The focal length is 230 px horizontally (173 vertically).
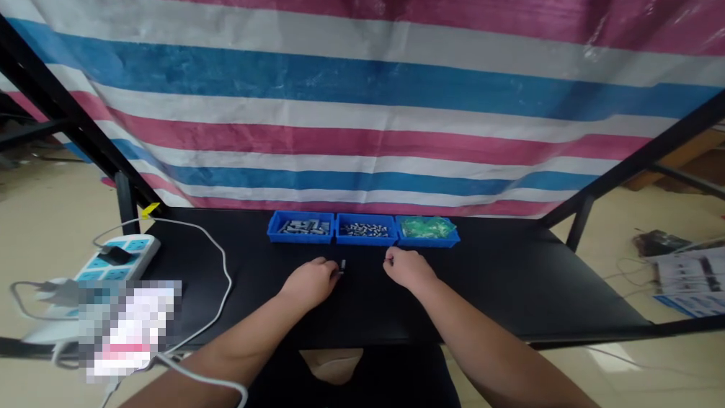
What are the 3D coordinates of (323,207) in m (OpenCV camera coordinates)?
(-0.109, 0.015, 0.618)

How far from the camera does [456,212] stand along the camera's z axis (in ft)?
2.31

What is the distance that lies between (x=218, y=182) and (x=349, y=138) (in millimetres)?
337

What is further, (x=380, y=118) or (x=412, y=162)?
(x=412, y=162)

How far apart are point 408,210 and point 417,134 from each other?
29.4 cm

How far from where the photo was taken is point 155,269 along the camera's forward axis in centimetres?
43.8

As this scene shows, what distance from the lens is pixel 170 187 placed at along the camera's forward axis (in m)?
0.62

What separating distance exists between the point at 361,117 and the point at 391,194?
0.27 m

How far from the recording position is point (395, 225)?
22.16 inches

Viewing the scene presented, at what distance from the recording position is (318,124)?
0.40m

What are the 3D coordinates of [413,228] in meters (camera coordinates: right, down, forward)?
(0.124, 0.079, 0.552)

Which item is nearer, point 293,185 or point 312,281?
point 312,281

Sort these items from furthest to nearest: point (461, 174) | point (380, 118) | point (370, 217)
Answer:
point (370, 217)
point (461, 174)
point (380, 118)

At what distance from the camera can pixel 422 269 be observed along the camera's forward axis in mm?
430

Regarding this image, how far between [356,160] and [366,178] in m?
0.07

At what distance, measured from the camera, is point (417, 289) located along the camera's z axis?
0.40 metres

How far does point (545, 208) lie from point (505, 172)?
0.34 meters

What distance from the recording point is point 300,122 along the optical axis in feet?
1.30

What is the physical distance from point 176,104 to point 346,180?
1.137ft

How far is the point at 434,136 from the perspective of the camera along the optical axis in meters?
0.46

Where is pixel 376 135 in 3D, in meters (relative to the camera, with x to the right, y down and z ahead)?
(0.026, -0.173, 0.439)

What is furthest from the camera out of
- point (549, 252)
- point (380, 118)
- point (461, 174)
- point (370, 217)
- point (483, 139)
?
point (549, 252)

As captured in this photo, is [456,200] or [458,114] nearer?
[458,114]
